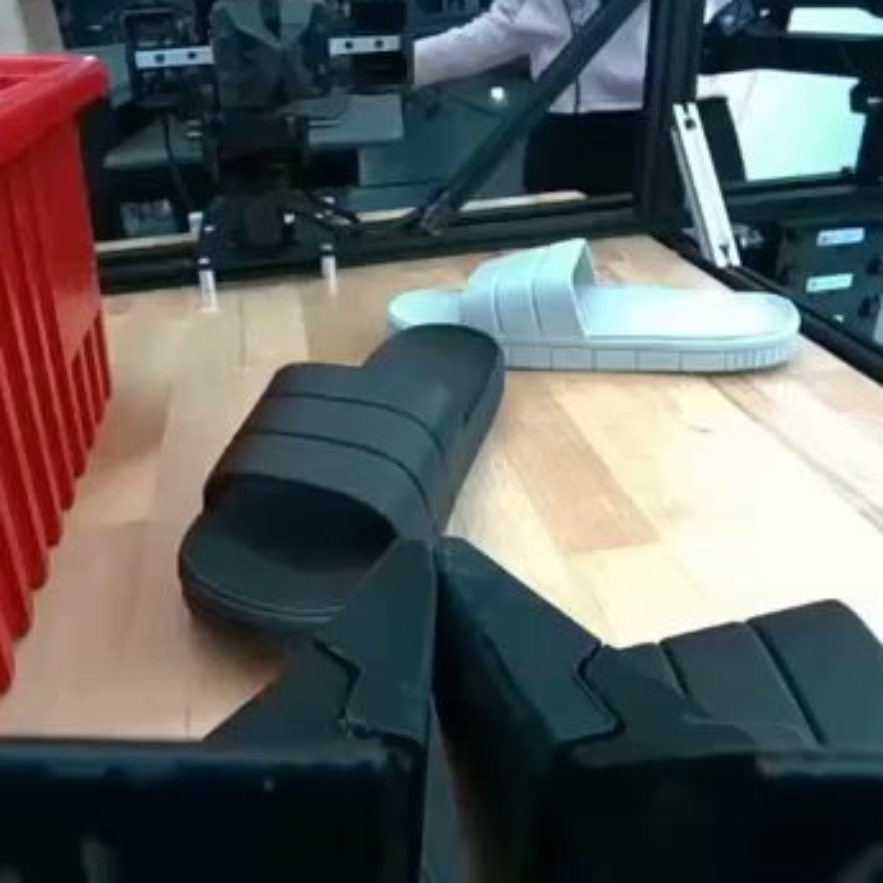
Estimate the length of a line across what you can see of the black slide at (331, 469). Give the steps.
Physical span ≈ 10.1 cm
Edges: (240, 427), (445, 521)
Apparent span = √((445 - 240)² + (521 - 427)²) = 226 px
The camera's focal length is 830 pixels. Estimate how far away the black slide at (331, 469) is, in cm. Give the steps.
Depth = focal length × physical span / apparent span = 830 × 10.1 / 226 = 37.1 cm
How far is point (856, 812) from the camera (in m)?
0.035
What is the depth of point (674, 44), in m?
0.688
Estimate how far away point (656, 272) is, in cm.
70.1
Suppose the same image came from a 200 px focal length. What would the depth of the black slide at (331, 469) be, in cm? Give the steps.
Depth = focal length × physical span / apparent span = 200 × 10.1 / 226 = 8.9 cm
